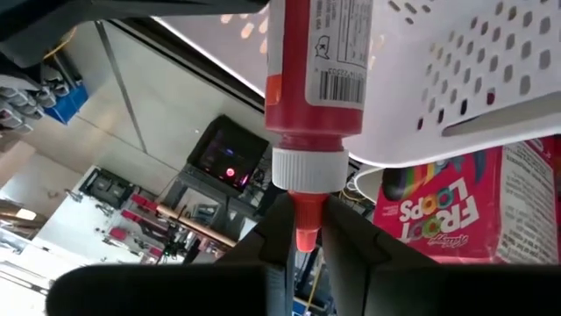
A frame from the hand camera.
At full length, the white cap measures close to 0.025 m.
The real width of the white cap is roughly 0.013 m.
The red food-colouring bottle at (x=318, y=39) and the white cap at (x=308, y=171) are 0.039 m apart.
